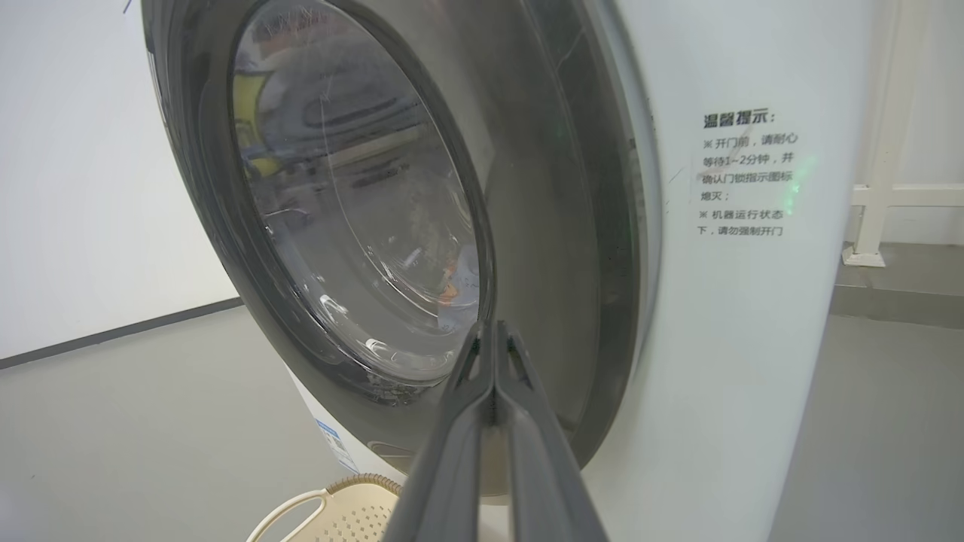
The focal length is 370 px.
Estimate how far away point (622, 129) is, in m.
0.11
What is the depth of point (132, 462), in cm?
73.1
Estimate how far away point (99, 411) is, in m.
0.92
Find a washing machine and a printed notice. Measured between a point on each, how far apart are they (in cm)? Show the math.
Washing machine: pixel (617, 202), depth ≈ 11.5 cm
Printed notice: pixel (751, 168), depth ≈ 11.1 cm
Difference across the image ≈ 4.1 cm
Depth difference = 11.5 − 11.1 = 0.4 cm
Distance = √(difference across the image² + depth difference²) = √(4.1² + 0.4²) = 4.1 cm
